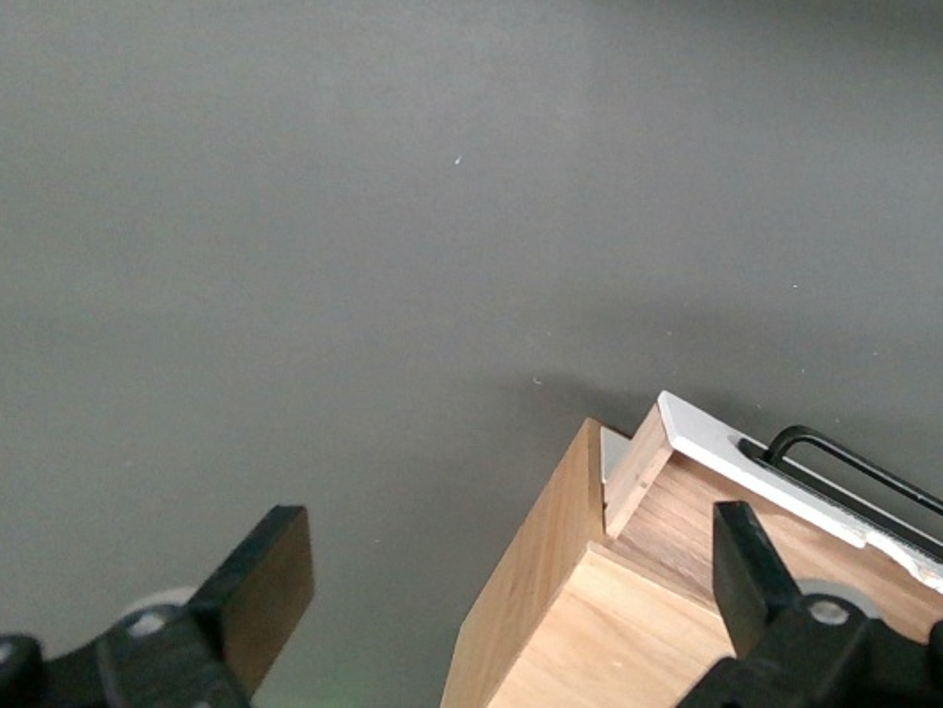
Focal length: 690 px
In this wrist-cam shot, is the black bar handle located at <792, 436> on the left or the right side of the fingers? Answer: Pretty sure it's right.
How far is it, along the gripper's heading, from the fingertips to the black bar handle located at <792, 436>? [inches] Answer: 11.2 inches.
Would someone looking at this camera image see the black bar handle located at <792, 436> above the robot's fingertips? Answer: Yes.
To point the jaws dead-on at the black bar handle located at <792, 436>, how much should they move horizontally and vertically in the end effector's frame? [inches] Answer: You'd move 6.4 inches to the right and 2.4 inches down.
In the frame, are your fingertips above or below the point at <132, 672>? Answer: In the frame, the fingertips are above the point at <132, 672>.
